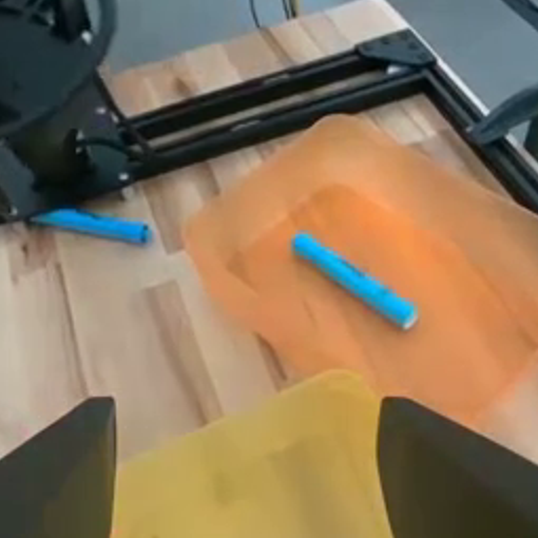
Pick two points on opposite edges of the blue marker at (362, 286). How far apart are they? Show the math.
True span ~ 11.9 cm
Endpoints: (294, 240), (415, 322)
Span in the image = sqrt((415 - 294)**2 + (322 - 240)**2) = 146 px
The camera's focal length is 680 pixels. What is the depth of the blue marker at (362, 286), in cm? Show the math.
Depth = focal length * true span / span in the image = 680 * 11.9 / 146 = 55.4 cm
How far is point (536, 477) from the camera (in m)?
0.077
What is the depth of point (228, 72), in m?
0.732
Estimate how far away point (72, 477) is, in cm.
7.6
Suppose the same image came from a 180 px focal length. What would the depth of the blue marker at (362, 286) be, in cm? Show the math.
Depth = focal length * true span / span in the image = 180 * 11.9 / 146 = 14.7 cm
